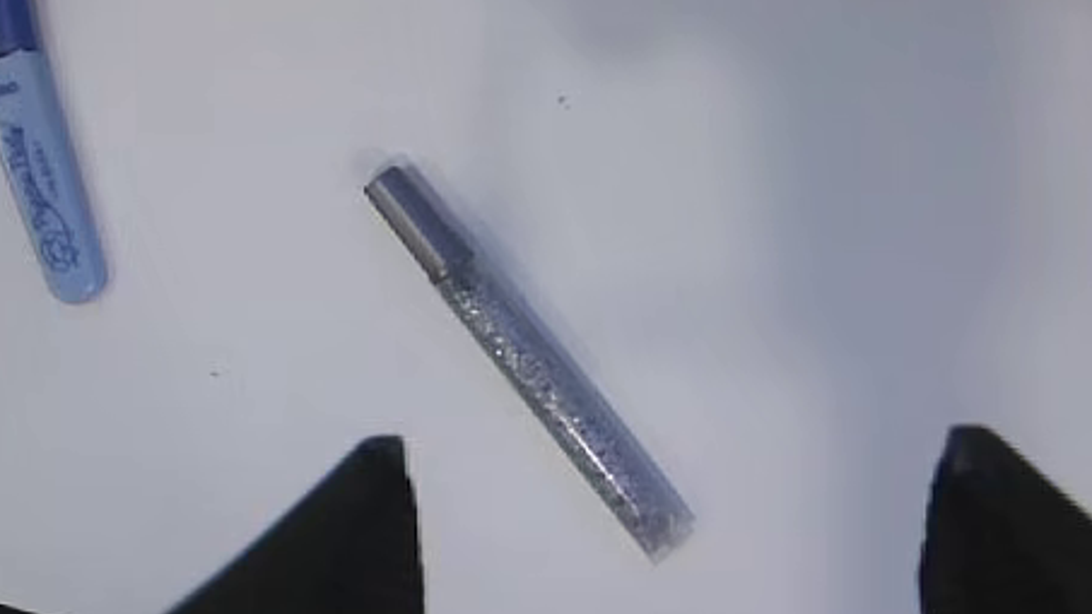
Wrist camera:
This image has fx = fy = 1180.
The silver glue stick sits 31.9 cm from the camera.
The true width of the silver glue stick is 1.8 cm.
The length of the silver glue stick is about 13.1 cm.
